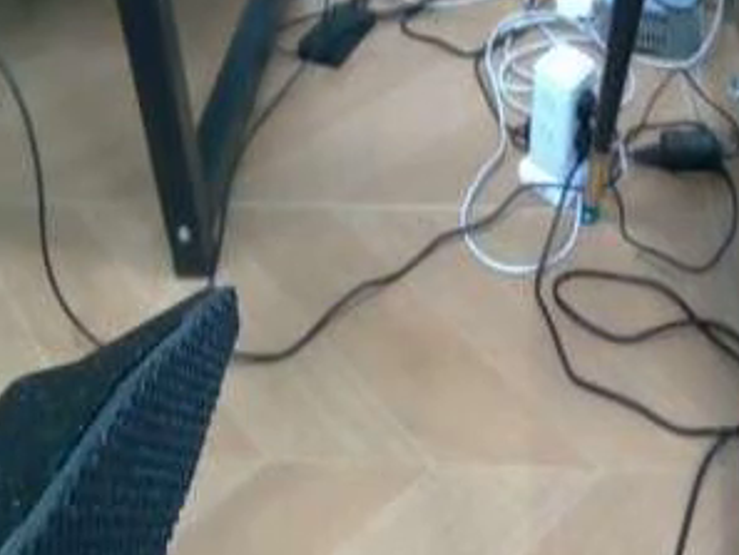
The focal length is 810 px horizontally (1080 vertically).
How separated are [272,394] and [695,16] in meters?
0.934

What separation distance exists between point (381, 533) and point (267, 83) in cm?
80.7

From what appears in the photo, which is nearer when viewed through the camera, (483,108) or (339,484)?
(339,484)

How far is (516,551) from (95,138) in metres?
0.937

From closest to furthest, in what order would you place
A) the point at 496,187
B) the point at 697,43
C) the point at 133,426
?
the point at 133,426
the point at 496,187
the point at 697,43

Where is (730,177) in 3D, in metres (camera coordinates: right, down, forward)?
(0.572, -0.119, 1.207)

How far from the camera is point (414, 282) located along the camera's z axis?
1.127 metres

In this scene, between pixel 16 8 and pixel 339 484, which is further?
pixel 16 8

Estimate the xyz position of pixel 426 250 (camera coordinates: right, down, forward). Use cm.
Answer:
(8.7, -2.9, 116.6)

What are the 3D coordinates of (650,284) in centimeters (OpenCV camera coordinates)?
(39.2, 0.8, 107.4)

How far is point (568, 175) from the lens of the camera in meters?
1.180

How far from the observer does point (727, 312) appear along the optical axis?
3.366ft

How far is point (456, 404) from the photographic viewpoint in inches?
38.53

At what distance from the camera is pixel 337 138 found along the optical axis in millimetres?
1367

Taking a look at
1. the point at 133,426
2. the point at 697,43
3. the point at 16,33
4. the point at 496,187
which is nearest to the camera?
the point at 133,426

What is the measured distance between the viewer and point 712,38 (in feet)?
4.806

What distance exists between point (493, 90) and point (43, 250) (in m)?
0.743

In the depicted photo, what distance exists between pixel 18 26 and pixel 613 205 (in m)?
1.213

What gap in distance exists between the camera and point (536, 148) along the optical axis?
47.45 inches

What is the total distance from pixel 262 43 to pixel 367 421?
0.654 metres

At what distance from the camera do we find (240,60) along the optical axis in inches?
54.82

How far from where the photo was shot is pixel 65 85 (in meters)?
1.550

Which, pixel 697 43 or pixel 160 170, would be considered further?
pixel 697 43
